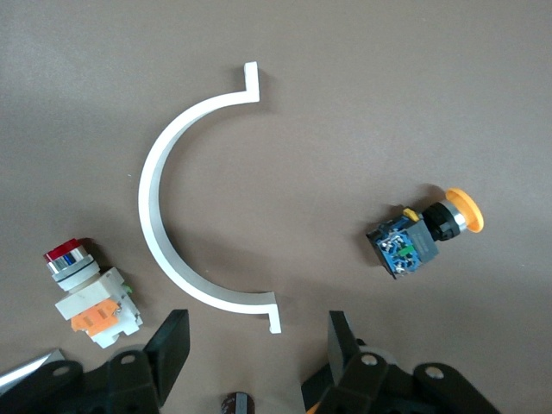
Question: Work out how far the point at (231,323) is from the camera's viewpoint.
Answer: About 27.9 cm.

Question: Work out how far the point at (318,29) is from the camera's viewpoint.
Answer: About 24.1 cm.

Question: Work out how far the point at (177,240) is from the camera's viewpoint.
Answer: About 26.1 cm.

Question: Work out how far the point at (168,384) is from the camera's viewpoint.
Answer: About 13.0 cm.

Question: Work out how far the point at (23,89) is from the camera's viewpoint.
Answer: About 23.3 cm.

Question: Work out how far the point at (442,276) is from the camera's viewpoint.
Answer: About 28.6 cm.

